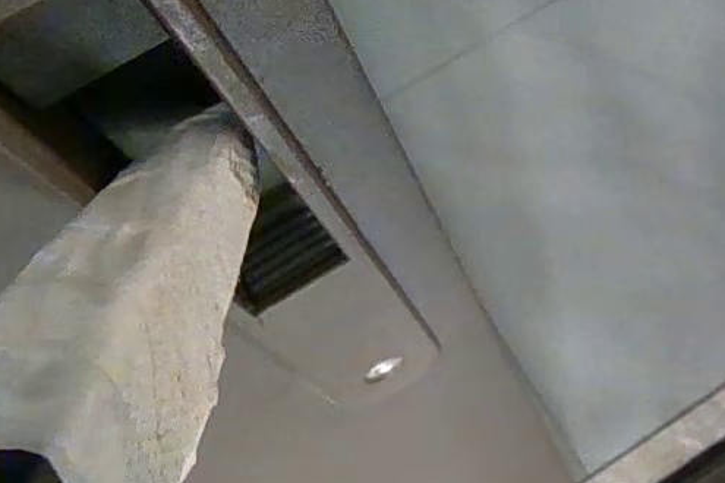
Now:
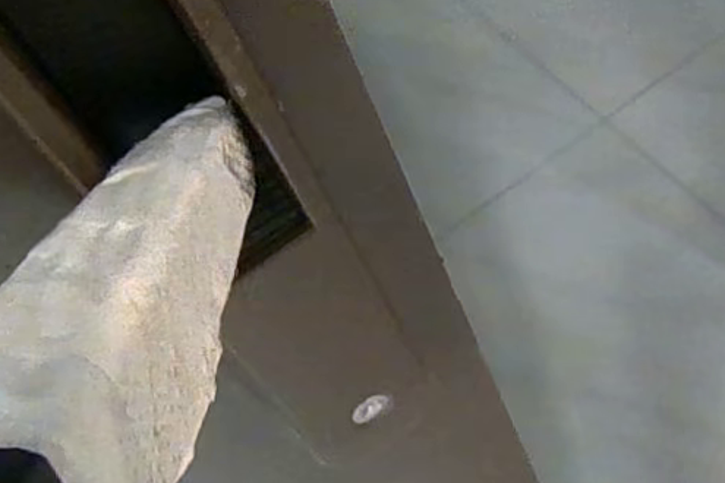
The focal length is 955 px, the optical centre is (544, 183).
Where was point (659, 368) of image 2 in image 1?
out of view
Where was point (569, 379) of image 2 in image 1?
[645, 164]
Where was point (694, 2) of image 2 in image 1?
out of view
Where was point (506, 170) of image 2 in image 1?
out of view
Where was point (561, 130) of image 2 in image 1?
out of view
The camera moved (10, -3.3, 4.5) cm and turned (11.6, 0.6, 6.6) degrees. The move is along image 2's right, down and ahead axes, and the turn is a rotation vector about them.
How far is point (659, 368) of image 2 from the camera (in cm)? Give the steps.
Match in image 1: out of view, so can't triangulate
Depth ≈ 118.2 cm
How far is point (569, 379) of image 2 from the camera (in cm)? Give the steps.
Match in image 1: (645, 164)
Lens distortion: small
Corrected for the turn = (645, 164) rotated by (-11.6, -0.6, -6.6) degrees = (645, 348)
Parallax in x = 645 − 569 = 76 px
Pixels from centre = 645 − 544 = 101 px
Depth = (focal length × move right − pixels from centre × move ahead) ÷ parallax = (955 × 10 − 101 × 4.5) ÷ 76 = (9550 − 454.5) ÷ 76 = 9095.5 ÷ 76 = 119.7 cm
